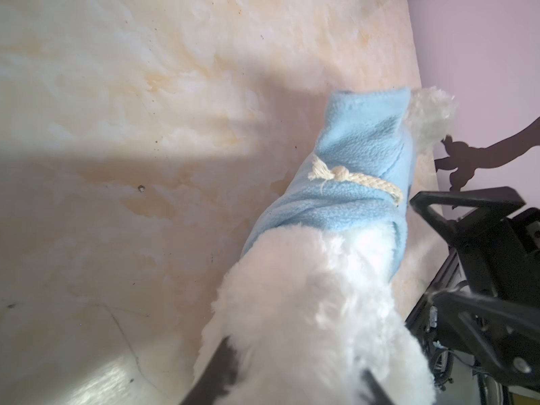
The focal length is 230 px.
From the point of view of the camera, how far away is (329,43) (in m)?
0.281

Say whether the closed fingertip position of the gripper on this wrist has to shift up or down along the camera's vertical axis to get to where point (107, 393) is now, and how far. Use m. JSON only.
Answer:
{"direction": "down", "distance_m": 0.039}

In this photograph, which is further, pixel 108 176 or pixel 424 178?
pixel 424 178

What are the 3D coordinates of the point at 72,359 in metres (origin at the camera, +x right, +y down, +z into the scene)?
(-0.089, 0.066, 0.112)

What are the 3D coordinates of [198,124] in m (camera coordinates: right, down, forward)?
(-0.049, -0.051, 0.159)

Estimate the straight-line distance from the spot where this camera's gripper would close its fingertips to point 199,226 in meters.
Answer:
0.084

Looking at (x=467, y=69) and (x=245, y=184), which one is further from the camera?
(x=467, y=69)

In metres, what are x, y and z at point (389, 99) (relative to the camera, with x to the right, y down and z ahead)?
(0.069, -0.056, 0.125)

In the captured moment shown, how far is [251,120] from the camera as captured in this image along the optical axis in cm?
18.8

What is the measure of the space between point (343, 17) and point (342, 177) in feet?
1.038

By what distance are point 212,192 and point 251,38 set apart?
0.135 m

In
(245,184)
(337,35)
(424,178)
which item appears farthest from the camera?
(424,178)

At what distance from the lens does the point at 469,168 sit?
22.29 inches

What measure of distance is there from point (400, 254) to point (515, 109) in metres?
0.662

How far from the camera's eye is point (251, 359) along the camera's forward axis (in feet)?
0.216

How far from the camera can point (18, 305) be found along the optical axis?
103mm

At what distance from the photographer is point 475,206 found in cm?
17.3

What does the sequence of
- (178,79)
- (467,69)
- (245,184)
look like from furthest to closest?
(467,69), (245,184), (178,79)

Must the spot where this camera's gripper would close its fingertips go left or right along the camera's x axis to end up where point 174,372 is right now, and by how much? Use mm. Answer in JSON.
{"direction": "left", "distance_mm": 60}

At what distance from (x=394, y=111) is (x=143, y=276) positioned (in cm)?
16.9

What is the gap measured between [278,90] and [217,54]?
0.063 metres

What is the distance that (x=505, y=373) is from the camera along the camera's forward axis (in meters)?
0.138

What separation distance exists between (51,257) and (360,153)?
0.519 feet

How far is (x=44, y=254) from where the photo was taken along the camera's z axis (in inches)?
4.28

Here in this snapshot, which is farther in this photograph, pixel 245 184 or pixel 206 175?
pixel 245 184

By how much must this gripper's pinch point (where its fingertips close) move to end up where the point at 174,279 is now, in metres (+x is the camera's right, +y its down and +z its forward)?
(-0.062, -0.004, 0.046)

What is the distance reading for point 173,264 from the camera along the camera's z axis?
142 millimetres
